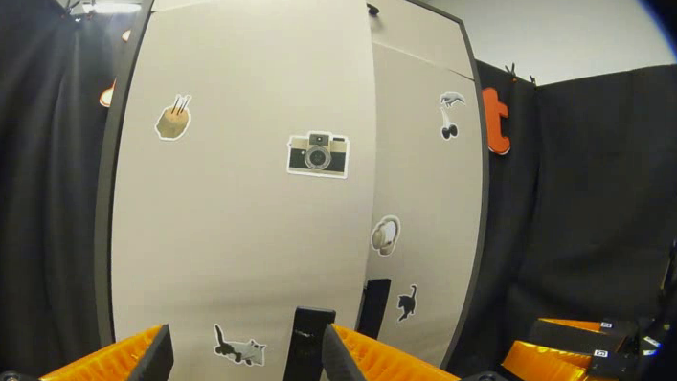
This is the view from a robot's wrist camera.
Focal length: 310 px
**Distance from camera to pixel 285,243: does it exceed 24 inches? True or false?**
false

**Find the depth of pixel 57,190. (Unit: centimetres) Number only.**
58.0

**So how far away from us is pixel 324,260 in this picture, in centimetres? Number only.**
25.0

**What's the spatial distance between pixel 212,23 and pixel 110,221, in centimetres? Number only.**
25.9

